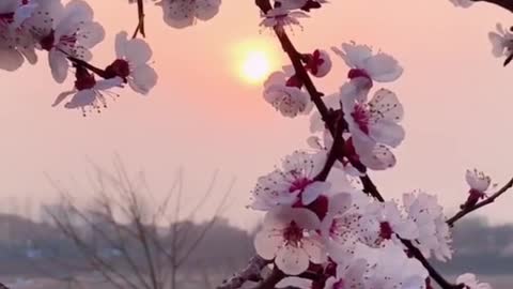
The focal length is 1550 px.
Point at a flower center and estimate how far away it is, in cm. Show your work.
Pixel: (361, 118)
Edges: (356, 104), (367, 134)
Apparent size = √((367 − 356)² + (134 − 104)²) = 32 px
Physical size ≈ 1.2 cm
Distance from the camera = focal length × physical size ÷ apparent size = 1550 × 1.2 ÷ 32 = 58.1 cm
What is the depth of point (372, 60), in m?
0.621
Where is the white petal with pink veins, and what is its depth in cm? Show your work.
Pixel: (383, 67)
Edges: (364, 62), (402, 73)
Apparent size = √((402 − 364)² + (73 − 62)²) = 40 px
Physical size ≈ 1.6 cm
Distance from the camera = focal length × physical size ÷ apparent size = 1550 × 1.6 ÷ 40 = 62.0 cm
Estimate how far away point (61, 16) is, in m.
0.616
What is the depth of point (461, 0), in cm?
90.7
